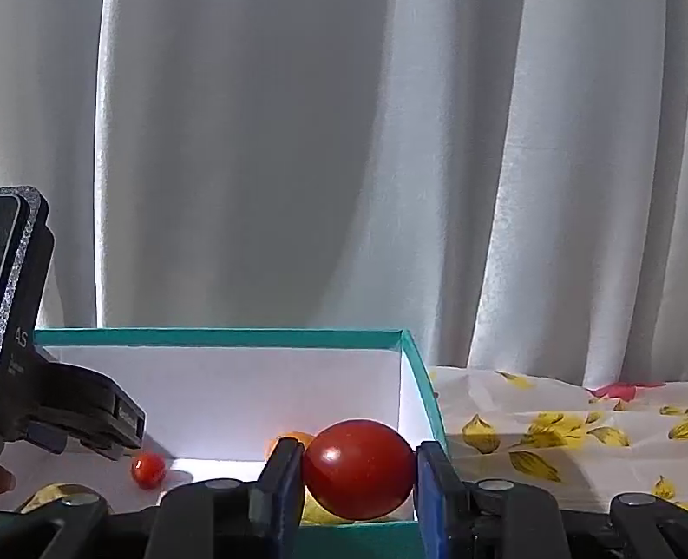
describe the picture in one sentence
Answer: A black gripper holds up a shiny red tomato in front of a white box with teal edges that has other small round items in it, with a floral cloth to the right and a pale curtain behind.
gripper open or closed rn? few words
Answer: Closed around an object
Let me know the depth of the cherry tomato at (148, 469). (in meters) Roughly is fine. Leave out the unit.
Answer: 0.43
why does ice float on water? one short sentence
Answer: Ice is less dense than liquid water.
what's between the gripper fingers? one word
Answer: Tomato
